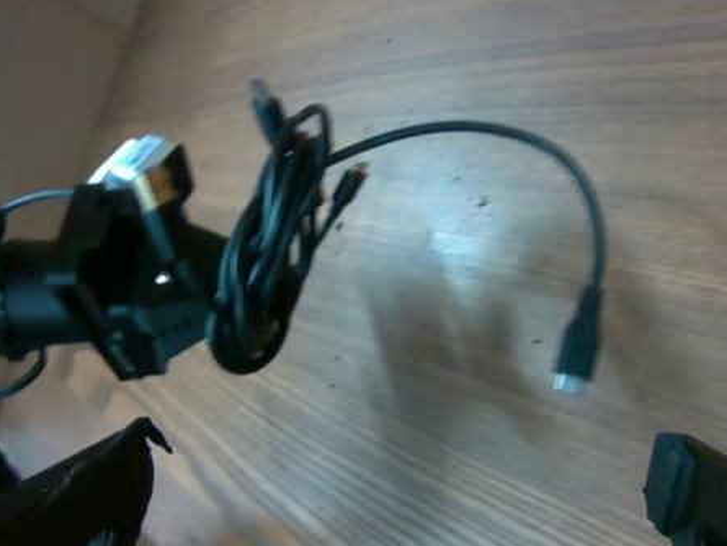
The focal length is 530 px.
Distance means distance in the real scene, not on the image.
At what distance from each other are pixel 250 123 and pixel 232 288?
41.6 cm

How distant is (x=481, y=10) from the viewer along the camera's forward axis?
41.4 centimetres

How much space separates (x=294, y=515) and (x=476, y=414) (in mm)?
178

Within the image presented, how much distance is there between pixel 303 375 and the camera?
44.7cm

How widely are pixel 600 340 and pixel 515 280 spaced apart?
2.65 inches

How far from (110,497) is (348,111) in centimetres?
44.5

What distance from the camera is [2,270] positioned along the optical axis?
26.9 centimetres

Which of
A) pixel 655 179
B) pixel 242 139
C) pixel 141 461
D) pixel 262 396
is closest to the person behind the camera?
pixel 141 461

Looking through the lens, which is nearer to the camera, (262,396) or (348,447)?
(348,447)

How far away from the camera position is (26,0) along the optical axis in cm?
80.9

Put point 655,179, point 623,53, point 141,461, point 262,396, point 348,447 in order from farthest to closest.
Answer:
1. point 262,396
2. point 348,447
3. point 623,53
4. point 655,179
5. point 141,461

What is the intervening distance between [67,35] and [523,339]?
869mm

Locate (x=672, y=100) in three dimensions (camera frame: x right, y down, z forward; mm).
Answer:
(184, -103, 298)

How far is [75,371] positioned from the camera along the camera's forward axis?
0.726 meters

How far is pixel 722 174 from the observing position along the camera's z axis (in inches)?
10.69

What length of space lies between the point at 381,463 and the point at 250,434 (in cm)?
14.8

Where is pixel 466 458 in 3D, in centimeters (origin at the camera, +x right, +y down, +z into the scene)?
(6.6, 11.8, 33.3)

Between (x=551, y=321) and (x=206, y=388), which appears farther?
(x=206, y=388)

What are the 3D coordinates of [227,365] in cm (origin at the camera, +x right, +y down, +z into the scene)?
(-5.8, 4.0, 23.4)

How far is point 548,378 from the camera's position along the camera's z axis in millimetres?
311

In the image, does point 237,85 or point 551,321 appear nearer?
point 551,321

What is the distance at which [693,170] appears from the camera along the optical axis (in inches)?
11.10

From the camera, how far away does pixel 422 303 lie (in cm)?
38.4
